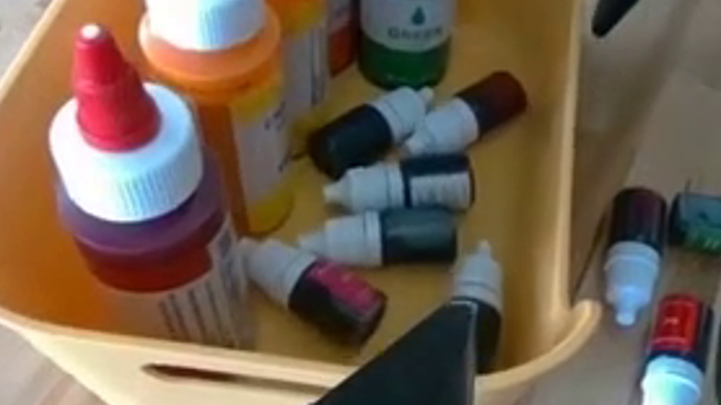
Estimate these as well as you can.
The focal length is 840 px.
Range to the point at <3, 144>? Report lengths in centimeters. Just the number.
20.4
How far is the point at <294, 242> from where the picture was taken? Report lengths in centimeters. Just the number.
28.1
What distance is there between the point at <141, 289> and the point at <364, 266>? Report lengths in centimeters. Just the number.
8.9
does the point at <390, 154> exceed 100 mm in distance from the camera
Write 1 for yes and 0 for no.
1
